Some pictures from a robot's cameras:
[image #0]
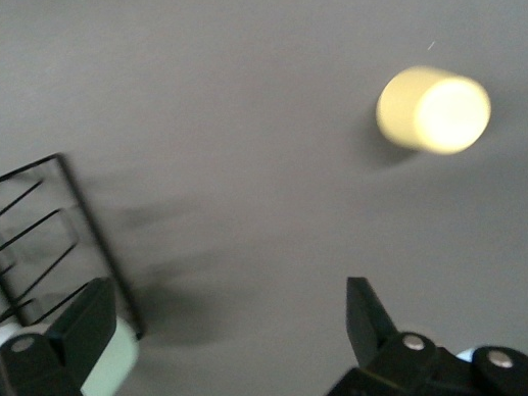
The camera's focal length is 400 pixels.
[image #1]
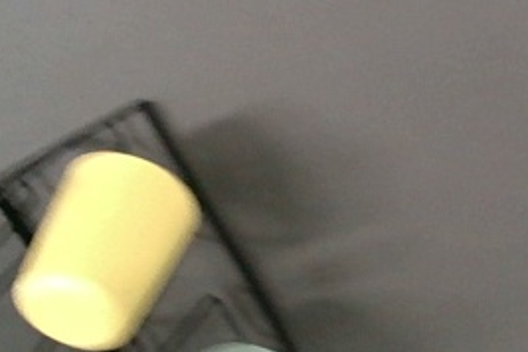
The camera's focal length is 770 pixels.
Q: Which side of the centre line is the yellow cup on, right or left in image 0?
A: Right.
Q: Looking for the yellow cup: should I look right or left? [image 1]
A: Left.
